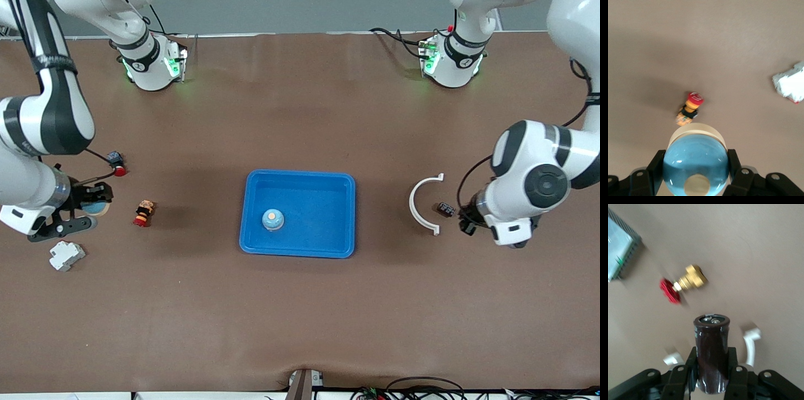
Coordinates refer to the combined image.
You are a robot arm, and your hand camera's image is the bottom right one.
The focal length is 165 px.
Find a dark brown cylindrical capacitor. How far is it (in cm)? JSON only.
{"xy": [711, 348], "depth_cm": 12.9}
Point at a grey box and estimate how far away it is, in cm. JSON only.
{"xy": [608, 251], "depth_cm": 29.3}
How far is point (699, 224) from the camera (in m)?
0.29
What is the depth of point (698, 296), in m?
0.31
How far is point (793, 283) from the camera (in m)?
0.27
